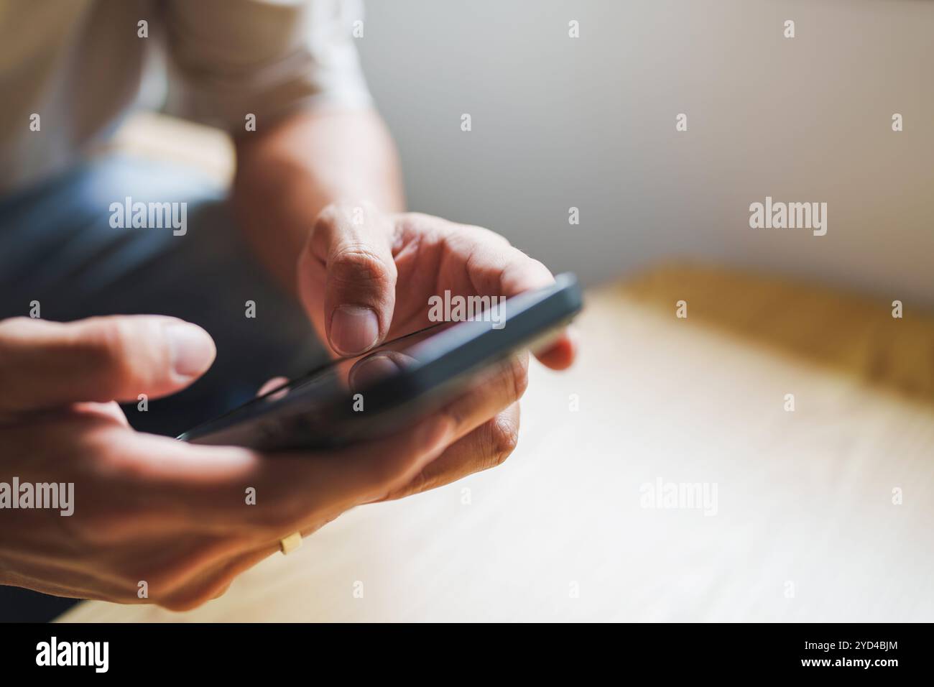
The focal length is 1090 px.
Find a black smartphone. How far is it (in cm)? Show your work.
Position in the image: (397, 375)
Endpoints: (184, 439), (579, 299)
Size in the image = sqrt((579 - 184)^2 + (439 - 299)^2) = 419 px
Actual size ≈ 13.5 cm
Distance = focal length * actual size / size in the image = 1090 * 13.5 / 419 = 35.1 cm
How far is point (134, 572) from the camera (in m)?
0.39
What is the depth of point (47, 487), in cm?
37.0
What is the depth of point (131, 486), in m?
0.36
